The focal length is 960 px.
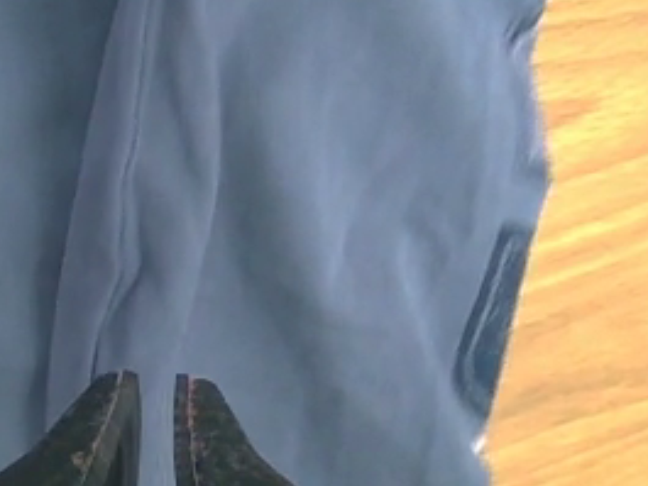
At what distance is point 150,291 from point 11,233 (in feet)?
0.102

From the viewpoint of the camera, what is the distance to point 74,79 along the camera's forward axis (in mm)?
189

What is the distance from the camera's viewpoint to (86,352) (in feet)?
0.594

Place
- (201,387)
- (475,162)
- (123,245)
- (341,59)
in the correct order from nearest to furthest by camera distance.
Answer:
(201,387) < (123,245) < (341,59) < (475,162)

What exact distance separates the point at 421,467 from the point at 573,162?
0.088 metres

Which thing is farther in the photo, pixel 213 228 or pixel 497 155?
pixel 497 155

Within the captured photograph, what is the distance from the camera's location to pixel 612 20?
0.836 ft

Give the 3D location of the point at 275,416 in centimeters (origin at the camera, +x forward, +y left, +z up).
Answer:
(21.0, 1.1, -3.8)

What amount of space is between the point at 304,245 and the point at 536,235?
0.076 meters

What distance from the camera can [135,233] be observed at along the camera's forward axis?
0.183 meters

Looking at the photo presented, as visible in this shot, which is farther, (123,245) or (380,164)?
(380,164)

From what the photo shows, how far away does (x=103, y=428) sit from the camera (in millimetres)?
114

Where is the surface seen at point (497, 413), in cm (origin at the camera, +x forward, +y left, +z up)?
(25.5, -4.4, -4.5)

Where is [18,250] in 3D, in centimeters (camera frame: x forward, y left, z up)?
(18.8, 6.2, -0.1)

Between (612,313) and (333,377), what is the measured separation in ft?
0.311

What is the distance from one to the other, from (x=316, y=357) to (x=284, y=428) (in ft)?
0.058

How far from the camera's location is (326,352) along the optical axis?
0.211 meters

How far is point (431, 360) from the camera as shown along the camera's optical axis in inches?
8.83

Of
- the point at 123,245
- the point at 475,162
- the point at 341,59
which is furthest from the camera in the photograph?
the point at 475,162

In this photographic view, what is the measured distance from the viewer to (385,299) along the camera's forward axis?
21.5cm

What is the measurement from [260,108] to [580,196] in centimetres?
10.1

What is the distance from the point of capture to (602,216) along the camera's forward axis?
263mm

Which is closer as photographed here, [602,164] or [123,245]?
[123,245]
